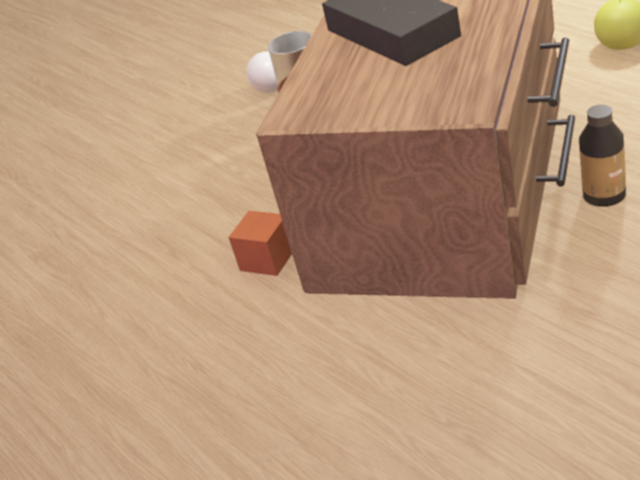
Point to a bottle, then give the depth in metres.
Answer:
(602, 159), 1.232 metres

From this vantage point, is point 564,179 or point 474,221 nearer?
point 474,221

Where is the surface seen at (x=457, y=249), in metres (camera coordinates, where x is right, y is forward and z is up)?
(0.157, 1.155, -0.011)

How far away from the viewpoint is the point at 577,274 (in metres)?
1.189

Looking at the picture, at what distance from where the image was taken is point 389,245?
1.180 metres

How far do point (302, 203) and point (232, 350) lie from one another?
0.198 m

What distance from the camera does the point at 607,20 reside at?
152.4 centimetres

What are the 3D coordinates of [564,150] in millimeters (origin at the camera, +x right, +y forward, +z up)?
(307, 1274, 112)

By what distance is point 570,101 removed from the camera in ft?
4.863

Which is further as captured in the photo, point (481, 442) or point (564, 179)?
point (564, 179)

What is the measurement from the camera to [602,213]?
4.155ft

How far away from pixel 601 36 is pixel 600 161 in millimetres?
385

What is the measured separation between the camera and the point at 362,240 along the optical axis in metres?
1.186

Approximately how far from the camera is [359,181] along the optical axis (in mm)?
1131

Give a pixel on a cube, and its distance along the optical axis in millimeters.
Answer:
(260, 243), 1282 millimeters

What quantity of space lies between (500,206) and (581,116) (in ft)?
1.354

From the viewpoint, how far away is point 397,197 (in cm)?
113.1

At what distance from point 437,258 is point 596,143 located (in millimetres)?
247

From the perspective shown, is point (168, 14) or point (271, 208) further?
point (168, 14)
